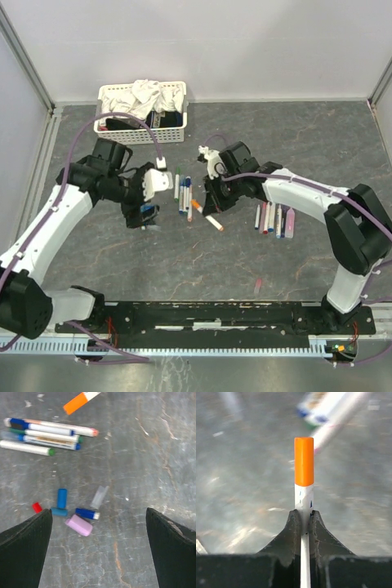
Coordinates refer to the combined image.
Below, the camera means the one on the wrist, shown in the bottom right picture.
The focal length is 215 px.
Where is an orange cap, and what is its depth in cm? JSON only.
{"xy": [303, 468], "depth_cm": 13.4}
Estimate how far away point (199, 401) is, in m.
0.25
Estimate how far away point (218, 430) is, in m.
0.25
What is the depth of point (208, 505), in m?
0.29
